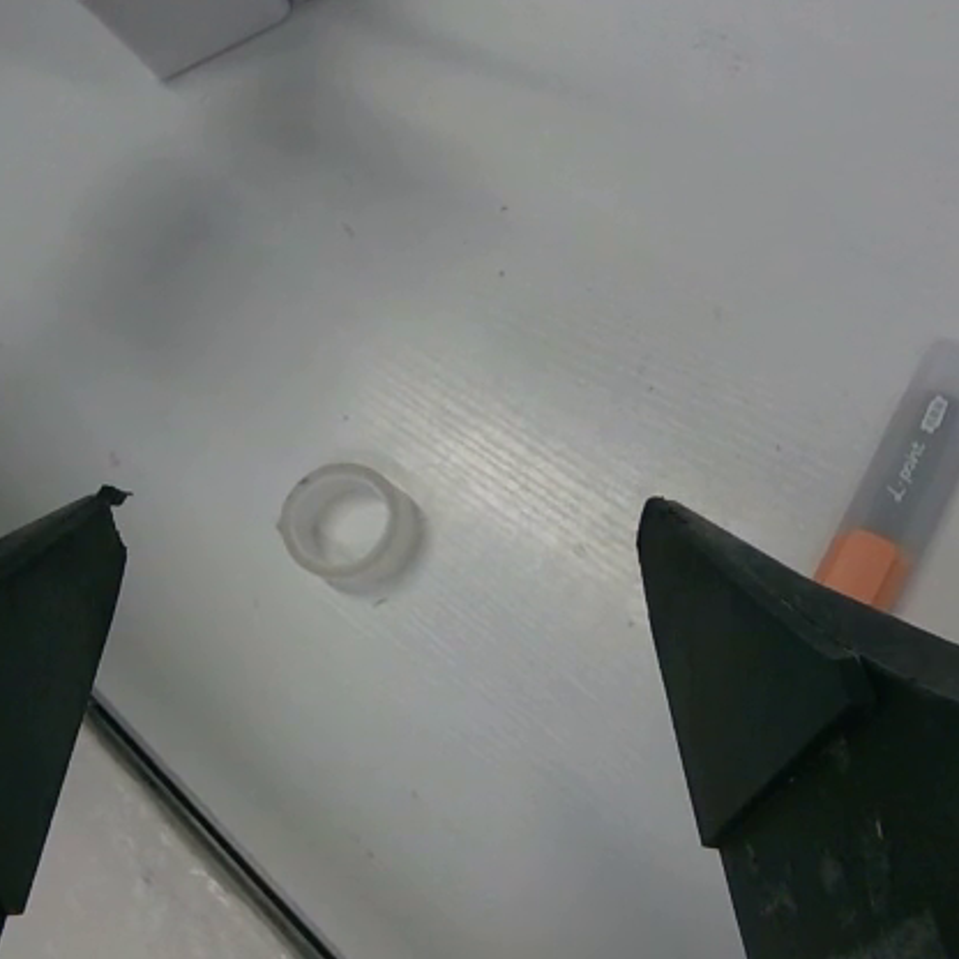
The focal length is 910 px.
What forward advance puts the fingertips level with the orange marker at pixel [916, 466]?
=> About 3.6 inches.
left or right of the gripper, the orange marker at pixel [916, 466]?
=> Easy: right.
